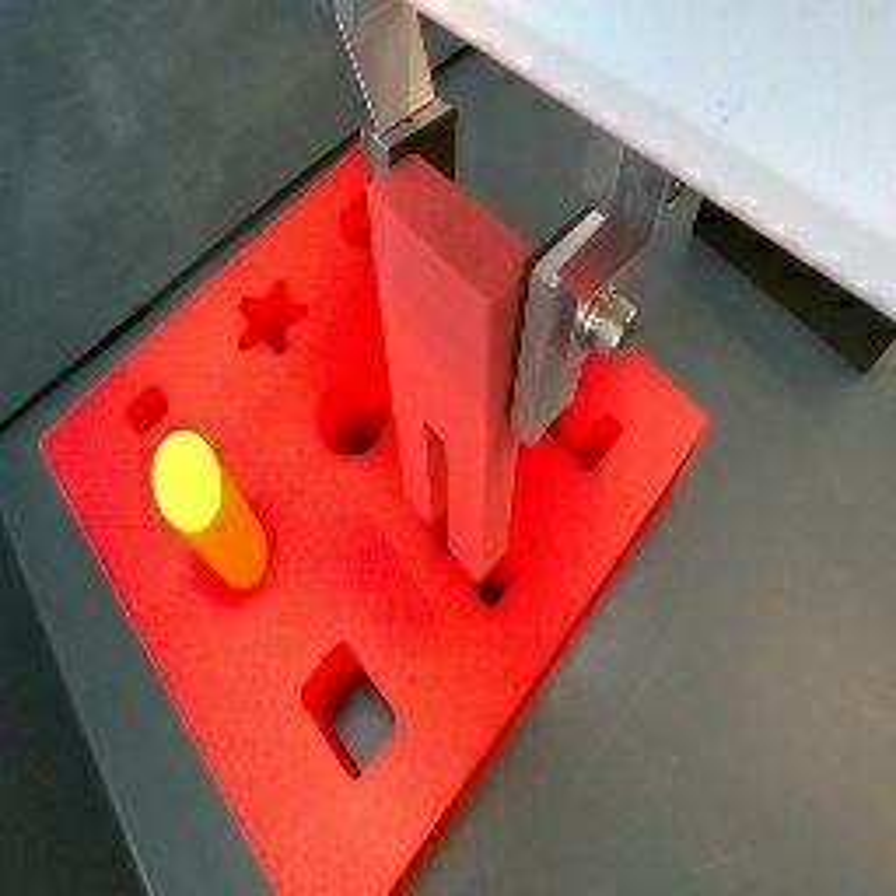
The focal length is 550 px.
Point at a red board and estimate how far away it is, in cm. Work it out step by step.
Location: (355, 582)
Endpoints: (111, 375), (536, 678)
Size in pixels = sqrt((536 - 111)^2 + (678 - 375)^2) = 522 px
Actual size: about 23.6 cm
Depth = focal length * actual size / size in pixels = 550 * 23.6 / 522 = 24.9 cm
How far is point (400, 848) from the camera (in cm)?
19.5
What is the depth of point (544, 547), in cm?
23.2
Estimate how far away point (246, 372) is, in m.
0.274
